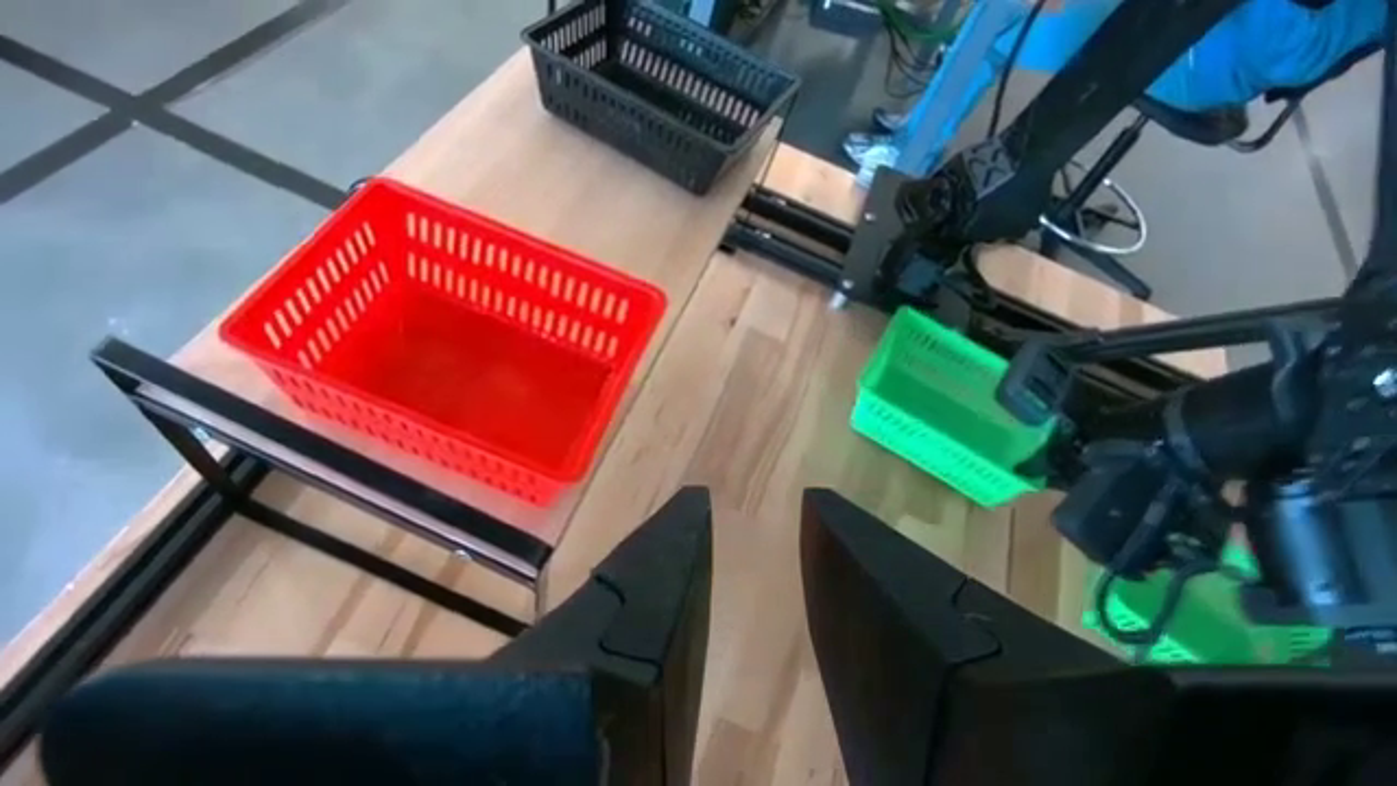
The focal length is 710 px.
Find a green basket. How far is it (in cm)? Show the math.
Pixel: (928, 413)
Opposite edges: (926, 470), (996, 354)
Apparent size = √((996 - 926)² + (470 - 354)²) = 135 px
Real size ≈ 11.4 cm
Depth = focal length · real size / apparent size = 710 · 11.4 / 135 = 60.0 cm
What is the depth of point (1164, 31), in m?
0.433
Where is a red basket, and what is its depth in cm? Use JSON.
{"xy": [433, 328], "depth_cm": 37.3}
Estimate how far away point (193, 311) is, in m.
1.458
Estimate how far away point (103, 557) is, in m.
0.392
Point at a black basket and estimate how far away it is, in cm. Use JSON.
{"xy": [686, 66], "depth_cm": 49.8}
